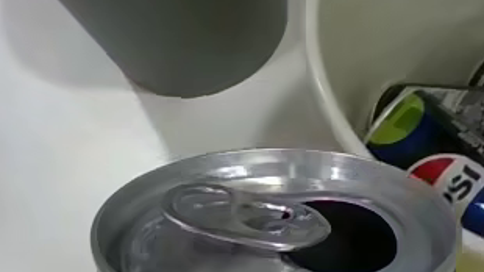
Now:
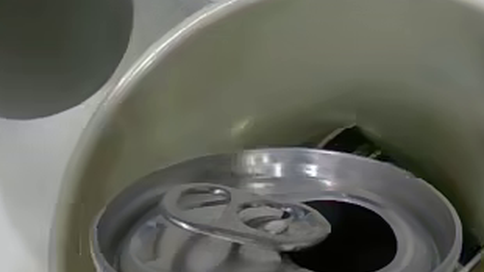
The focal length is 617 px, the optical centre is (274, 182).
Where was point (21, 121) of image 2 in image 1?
[188, 99]
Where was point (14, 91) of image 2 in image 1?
[198, 45]
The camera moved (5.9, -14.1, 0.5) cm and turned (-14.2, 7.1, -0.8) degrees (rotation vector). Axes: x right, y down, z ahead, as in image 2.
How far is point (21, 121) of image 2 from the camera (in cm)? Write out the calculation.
Same point in image 1: (188, 99)
Lens distortion: small
With the camera's turn undone = (188, 99) rotated by (14.2, -7.1, 0.8) degrees = (101, -72)
Disparity in y = -72 - 121 = -193 px
Pixels from centre = -72 - 182 = -254 px
Depth = (focal length × move down - pixels from centre × move ahead) / disparity = (617 × (-14.1) - (-254) × 0.5) / (-193) = (-8699.7 - (-127)) / (-193) = -8572.7 / (-193) = 44.4 cm
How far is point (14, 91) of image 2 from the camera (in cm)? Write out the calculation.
Same point in image 1: (198, 45)
Lens distortion: small
With the camera's turn undone = (198, 45) rotated by (14.2, -7.1, 0.8) degrees = (111, -136)
Disparity in y = -136 - 91 = -227 px
Pixels from centre = -136 - 182 = -318 px
Depth = (focal length × move down - pixels from centre × move ahead) / disparity = (617 × (-14.1) - (-318) × 0.5) / (-227) = (-8699.7 - (-159)) / (-227) = -8540.7 / (-227) = 37.6 cm
